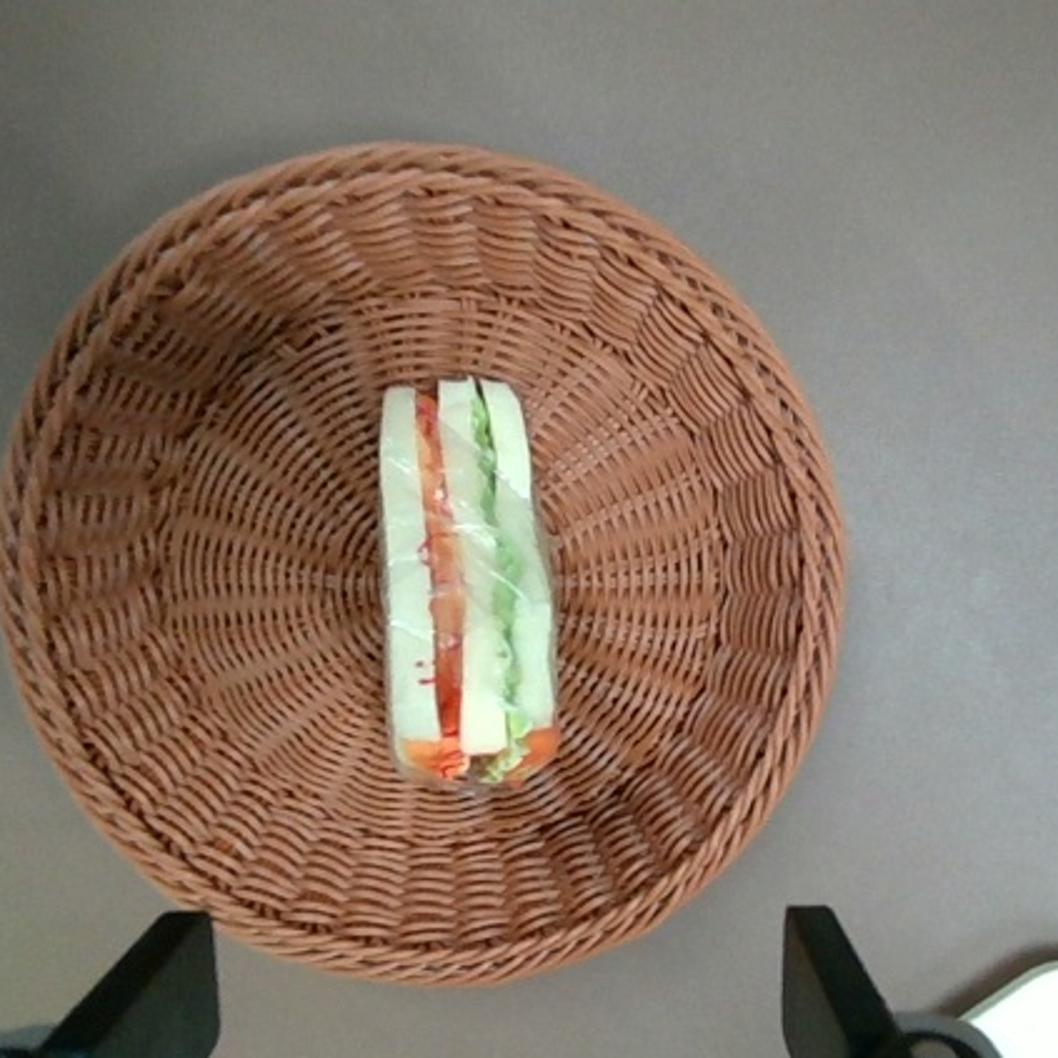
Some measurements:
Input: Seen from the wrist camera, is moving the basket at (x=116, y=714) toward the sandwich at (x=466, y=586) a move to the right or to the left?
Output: Right
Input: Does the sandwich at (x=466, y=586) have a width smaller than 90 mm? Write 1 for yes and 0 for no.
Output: 1
